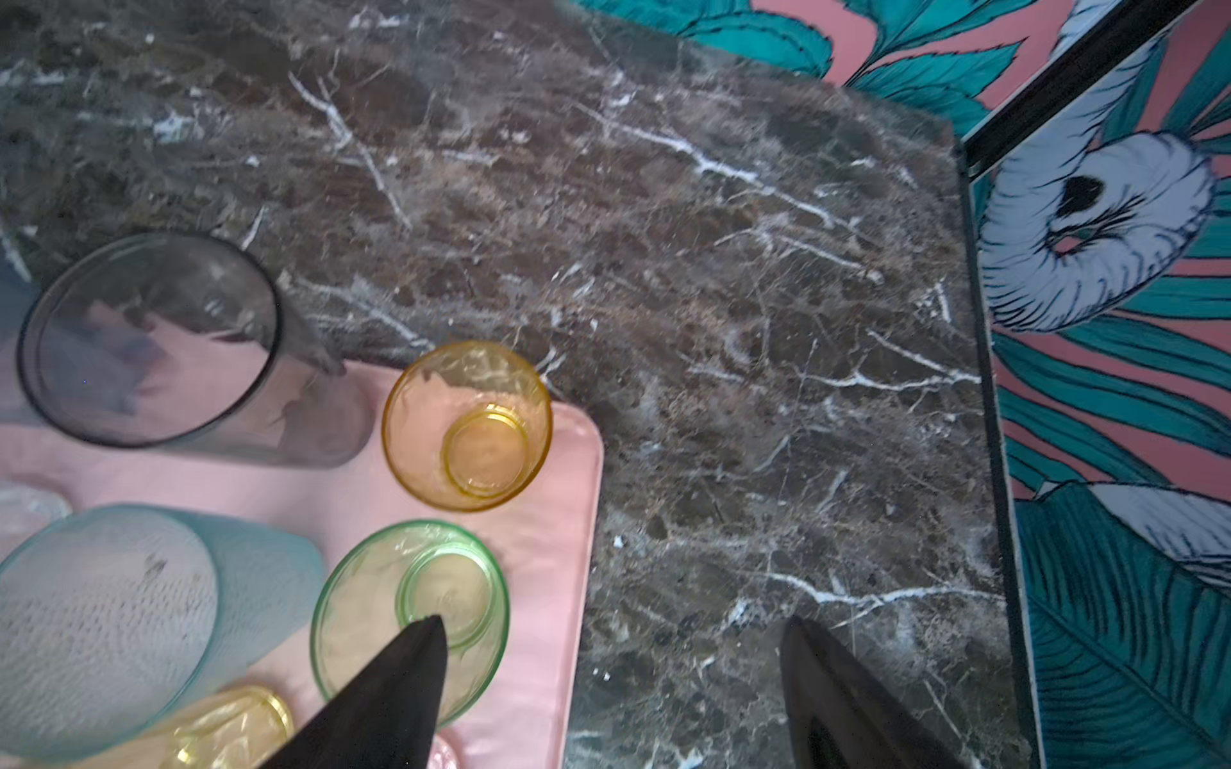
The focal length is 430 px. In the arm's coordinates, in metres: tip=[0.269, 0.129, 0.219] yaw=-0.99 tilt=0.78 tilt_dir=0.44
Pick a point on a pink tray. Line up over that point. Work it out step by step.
Pink tray: at (335, 505)
Going straight down, the gripper lands at: (564, 577)
Offset right in the image ≈ -0.149 m
Offset up in the image ≈ 0.044 m
Image right, in the arm's axes = (cos(yaw), sin(yaw)) = (cos(-0.99), sin(-0.99)) = (0.549, -0.836)
Image up, in the arm's axes = (-sin(yaw), cos(yaw)) = (0.836, 0.549)
Move = offset right * image right + offset up * image up = -0.149 * (0.549, -0.836) + 0.044 * (0.836, 0.549) = (-0.045, 0.149) m
New position = tip + move = (0.269, 0.129) + (-0.045, 0.149) = (0.224, 0.278) m
Length of the move = sqrt((-0.045)^2 + 0.149^2) = 0.156 m
Already lined up (within 0.02 m)? 0.156 >= 0.02, so no
